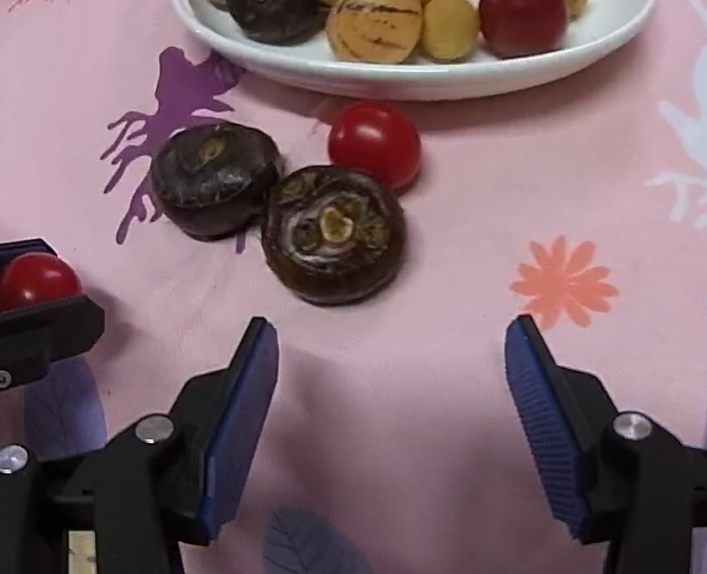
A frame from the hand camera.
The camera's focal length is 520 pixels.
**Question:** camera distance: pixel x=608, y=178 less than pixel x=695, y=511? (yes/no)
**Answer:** no

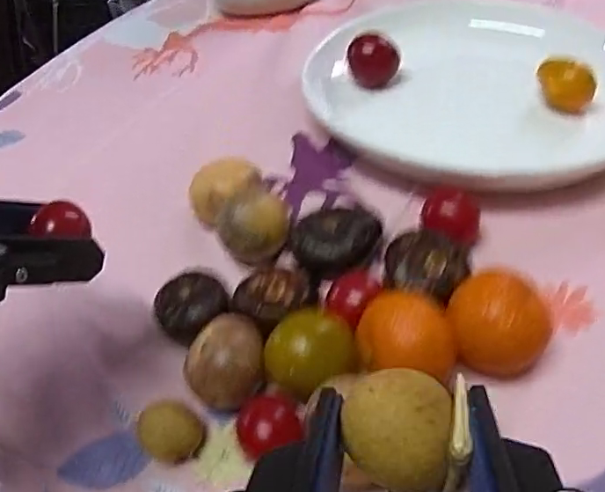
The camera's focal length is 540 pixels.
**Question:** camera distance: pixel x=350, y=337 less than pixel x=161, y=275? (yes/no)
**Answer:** yes

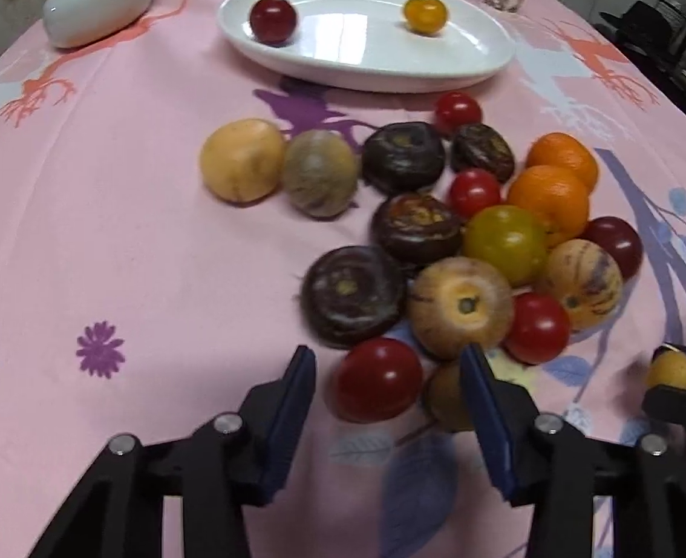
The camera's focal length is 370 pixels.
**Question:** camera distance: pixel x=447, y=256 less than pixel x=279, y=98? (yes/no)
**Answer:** yes

